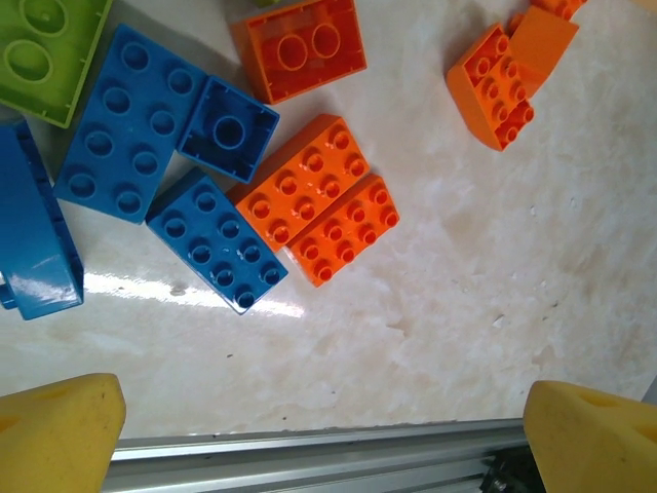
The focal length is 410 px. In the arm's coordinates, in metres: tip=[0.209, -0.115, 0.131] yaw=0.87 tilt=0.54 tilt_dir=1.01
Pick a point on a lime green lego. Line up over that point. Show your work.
Lime green lego: at (41, 46)
Spot straight below the gripper: (208, 255)
Gap right in the image ≈ -0.044 m
Gap up in the image ≈ 0.079 m
Image right, in the arm's axes = (cos(yaw), sin(yaw)) = (cos(0.87), sin(0.87)) = (0.645, 0.764)
Image up, in the arm's axes = (-sin(yaw), cos(yaw)) = (-0.764, 0.645)
Move = gap right × image right + gap up × image up = -0.044 × (0.645, 0.764) + 0.079 × (-0.764, 0.645) = (-0.089, 0.017) m
New position = tip + move = (0.209, -0.115) + (-0.089, 0.017) = (0.120, -0.098) m
Length of the move = √((-0.089)² + 0.017²) = 0.091 m
Lined up before moving (within 0.02 m)? 0.091 ≥ 0.02, so no
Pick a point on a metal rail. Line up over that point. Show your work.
Metal rail: at (308, 457)
Spot straight below the gripper: (208, 255)
Gap right in the image ≈ 0.062 m
Gap up in the image ≈ -0.182 m
Image right, in the arm's axes = (cos(yaw), sin(yaw)) = (cos(0.87), sin(0.87)) = (0.645, 0.764)
Image up, in the arm's axes = (-sin(yaw), cos(yaw)) = (-0.764, 0.645)
Move = gap right × image right + gap up × image up = 0.062 × (0.645, 0.764) + (-0.182) × (-0.764, 0.645) = (0.179, -0.070) m
New position = tip + move = (0.209, -0.115) + (0.179, -0.070) = (0.388, -0.185) m
Length of the move = √(0.179² + (-0.070)²) = 0.192 m
Lined up before moving (within 0.02 m)? 0.192 ≥ 0.02, so no
